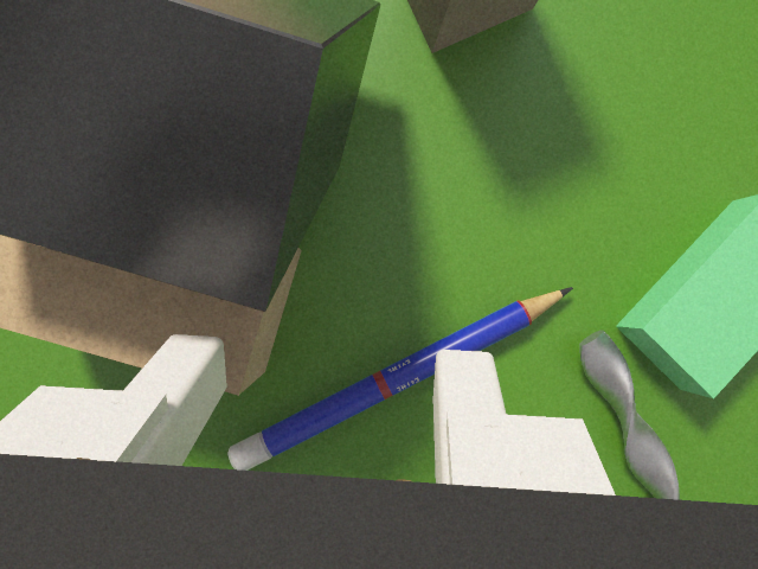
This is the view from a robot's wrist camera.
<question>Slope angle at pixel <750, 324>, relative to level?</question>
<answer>0 degrees</answer>
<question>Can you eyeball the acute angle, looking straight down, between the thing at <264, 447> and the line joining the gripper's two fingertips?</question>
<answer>30 degrees</answer>
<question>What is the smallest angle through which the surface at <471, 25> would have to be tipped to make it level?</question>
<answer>90 degrees</answer>
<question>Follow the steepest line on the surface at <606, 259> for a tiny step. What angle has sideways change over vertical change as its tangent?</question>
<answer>90 degrees</answer>
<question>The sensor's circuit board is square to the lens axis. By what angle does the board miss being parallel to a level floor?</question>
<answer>3 degrees</answer>
